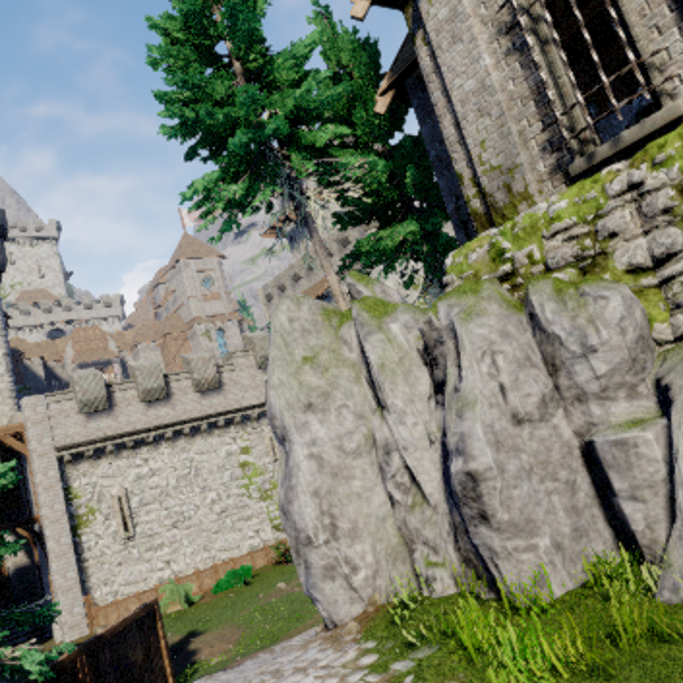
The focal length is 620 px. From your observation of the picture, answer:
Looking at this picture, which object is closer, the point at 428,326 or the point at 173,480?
the point at 428,326

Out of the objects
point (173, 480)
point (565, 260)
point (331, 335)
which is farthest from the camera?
point (173, 480)

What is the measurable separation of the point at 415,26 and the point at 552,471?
8793 mm

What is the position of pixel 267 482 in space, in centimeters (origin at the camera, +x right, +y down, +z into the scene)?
(-410, 768, 3384)

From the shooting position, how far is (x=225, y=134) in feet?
51.0

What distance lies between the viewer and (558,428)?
8224 mm

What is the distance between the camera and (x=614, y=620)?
19.9ft

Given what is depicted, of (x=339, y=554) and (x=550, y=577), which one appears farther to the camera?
(x=339, y=554)

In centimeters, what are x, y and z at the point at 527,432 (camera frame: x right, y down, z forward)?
(236, 116, 824)

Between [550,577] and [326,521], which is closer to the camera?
[550,577]

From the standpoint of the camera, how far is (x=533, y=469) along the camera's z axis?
316 inches

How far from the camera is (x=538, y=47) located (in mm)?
10033

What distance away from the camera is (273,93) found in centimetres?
1584

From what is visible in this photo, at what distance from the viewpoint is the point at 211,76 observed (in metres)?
15.4

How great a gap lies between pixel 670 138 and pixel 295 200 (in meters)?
9.37

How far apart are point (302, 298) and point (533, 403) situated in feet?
23.3

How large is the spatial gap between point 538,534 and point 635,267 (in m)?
3.87

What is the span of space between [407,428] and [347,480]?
1.62 m

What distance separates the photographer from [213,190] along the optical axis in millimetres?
14833

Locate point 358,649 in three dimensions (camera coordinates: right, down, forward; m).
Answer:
(0.20, 3.96, 8.17)

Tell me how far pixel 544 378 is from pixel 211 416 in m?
26.1

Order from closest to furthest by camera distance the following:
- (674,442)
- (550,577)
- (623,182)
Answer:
(674,442) < (550,577) < (623,182)

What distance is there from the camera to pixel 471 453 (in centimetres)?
791
